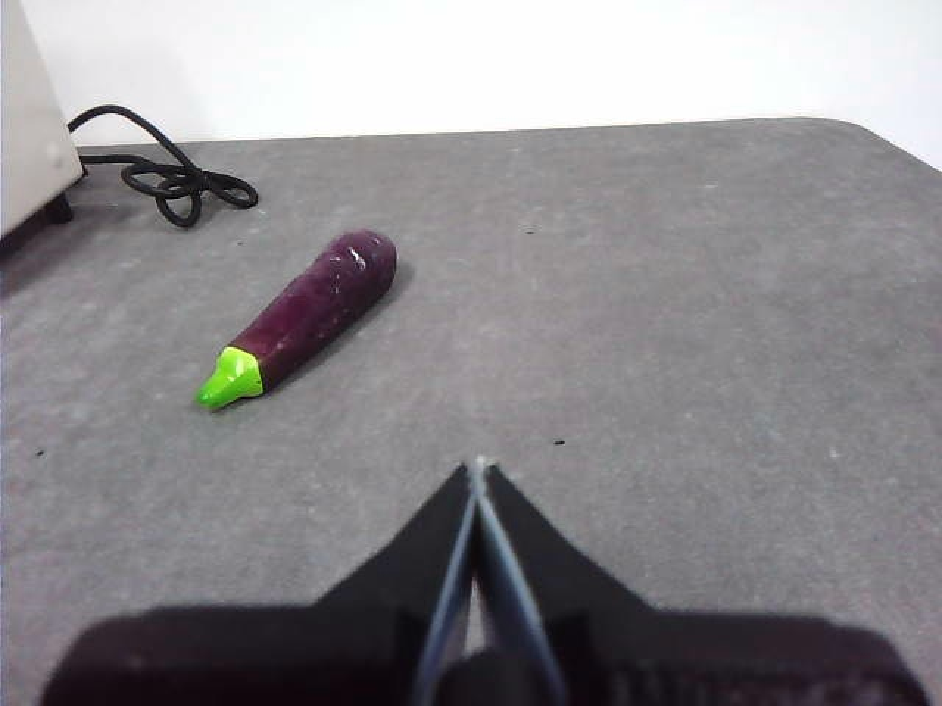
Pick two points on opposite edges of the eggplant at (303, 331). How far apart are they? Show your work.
Physical size ≈ 3.7 cm
Opposite edges: (272, 300), (321, 349)
Size in the image = √((321 − 272)² + (349 − 300)²) = 69 px
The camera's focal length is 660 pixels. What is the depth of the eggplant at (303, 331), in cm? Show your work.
Depth = focal length × physical size ÷ size in the image = 660 × 3.7 ÷ 69 = 35.4 cm
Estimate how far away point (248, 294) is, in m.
0.44
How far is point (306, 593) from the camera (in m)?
0.25
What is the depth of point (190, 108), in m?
0.74
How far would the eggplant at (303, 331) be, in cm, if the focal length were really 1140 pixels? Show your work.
Depth = focal length × physical size ÷ size in the image = 1140 × 3.7 ÷ 69 = 61.1 cm
